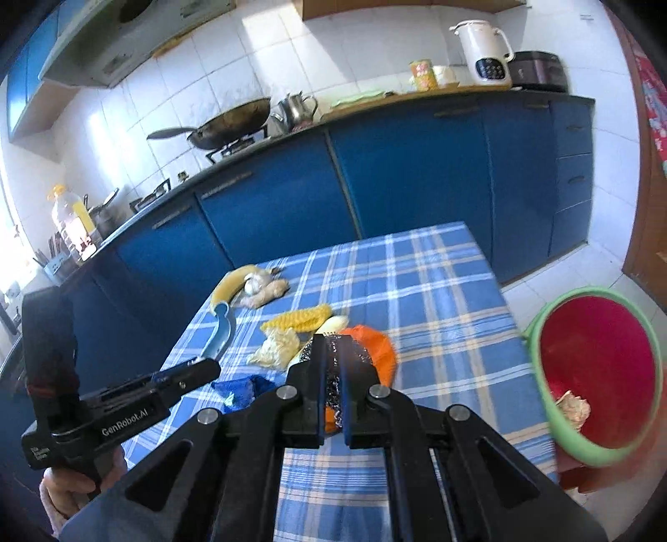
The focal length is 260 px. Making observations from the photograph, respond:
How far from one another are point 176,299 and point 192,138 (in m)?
0.550

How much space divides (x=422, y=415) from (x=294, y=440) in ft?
0.133

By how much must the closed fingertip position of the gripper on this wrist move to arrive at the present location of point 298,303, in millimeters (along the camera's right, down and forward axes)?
(-54, 7, 275)

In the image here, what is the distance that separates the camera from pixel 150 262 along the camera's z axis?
2.217 feet

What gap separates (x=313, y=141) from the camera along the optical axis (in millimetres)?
571

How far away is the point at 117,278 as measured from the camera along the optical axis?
681 mm

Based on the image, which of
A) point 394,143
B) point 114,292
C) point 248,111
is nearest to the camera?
point 394,143

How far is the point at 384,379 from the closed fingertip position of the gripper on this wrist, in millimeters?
127

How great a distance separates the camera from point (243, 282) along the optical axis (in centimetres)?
50.8

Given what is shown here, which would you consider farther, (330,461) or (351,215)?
(351,215)

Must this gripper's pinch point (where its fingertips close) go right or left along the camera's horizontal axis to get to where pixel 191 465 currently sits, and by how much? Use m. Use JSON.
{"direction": "left", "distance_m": 0.036}

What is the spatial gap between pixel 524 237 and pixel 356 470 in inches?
39.97

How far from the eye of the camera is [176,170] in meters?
0.984

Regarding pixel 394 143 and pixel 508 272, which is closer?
pixel 394 143

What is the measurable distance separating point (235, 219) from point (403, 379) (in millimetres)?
591

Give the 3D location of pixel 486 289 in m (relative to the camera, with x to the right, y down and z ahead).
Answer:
(0.201, 0.017, 0.288)

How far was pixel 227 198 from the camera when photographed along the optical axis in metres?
0.618

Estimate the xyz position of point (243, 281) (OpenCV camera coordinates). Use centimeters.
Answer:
(-18.2, 1.1, 50.8)

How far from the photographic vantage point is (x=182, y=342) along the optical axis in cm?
42.3

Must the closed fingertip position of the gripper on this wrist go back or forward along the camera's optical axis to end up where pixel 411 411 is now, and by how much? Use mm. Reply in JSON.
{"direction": "back", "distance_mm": 62}

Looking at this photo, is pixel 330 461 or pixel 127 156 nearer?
pixel 330 461

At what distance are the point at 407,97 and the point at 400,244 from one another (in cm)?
40.7

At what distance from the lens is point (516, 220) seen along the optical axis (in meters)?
0.748

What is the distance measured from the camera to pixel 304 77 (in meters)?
0.847

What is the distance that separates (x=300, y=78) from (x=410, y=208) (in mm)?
761

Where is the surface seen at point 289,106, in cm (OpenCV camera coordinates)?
(-16.6, -65.9, 83.1)

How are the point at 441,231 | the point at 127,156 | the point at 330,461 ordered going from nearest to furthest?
the point at 330,461
the point at 441,231
the point at 127,156
